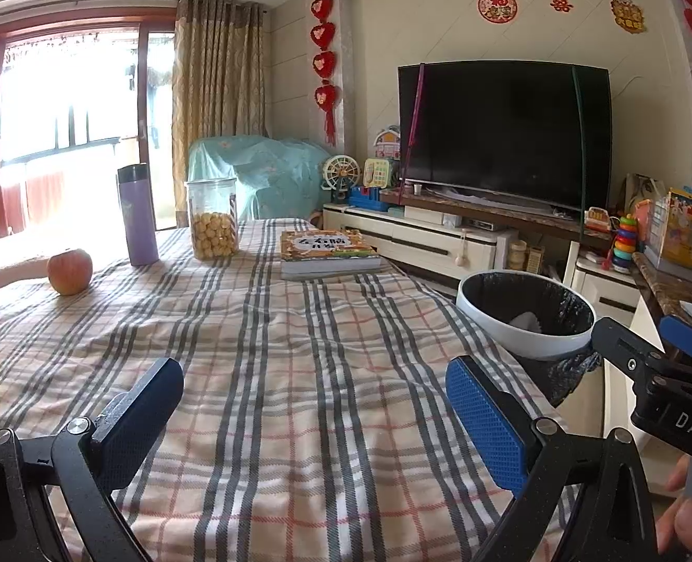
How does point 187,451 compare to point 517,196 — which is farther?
point 517,196

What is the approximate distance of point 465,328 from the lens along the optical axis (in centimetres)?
33.2

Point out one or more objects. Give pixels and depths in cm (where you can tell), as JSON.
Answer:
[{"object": "TV cabinet", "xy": [431, 237], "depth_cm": 160.4}, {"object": "plaid-covered table", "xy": [301, 331], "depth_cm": 34.6}, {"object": "book", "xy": [327, 248], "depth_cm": 54.8}, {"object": "white trash bin", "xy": [486, 323], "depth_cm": 32.4}, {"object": "purple flask", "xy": [137, 214], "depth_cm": 49.7}, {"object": "clear cookie jar", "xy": [212, 219]}]

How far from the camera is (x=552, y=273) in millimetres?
1382

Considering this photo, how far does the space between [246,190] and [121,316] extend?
1.659 metres

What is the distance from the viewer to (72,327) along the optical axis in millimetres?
298

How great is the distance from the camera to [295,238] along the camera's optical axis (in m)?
0.590

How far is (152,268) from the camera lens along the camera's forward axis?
20.21 inches

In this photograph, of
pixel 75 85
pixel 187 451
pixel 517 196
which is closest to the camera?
pixel 187 451

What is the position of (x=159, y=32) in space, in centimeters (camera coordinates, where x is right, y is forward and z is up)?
(-151.9, 176.7, 212.6)

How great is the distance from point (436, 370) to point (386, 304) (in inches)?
4.86

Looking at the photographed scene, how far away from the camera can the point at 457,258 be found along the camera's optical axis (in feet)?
5.013

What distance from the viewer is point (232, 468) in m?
0.182

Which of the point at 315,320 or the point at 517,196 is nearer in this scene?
the point at 315,320

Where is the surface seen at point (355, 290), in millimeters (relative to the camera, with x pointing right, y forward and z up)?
(12, 431, -13)

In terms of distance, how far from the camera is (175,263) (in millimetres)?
535

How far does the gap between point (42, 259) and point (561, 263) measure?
2.430 m

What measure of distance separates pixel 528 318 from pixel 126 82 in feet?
13.366
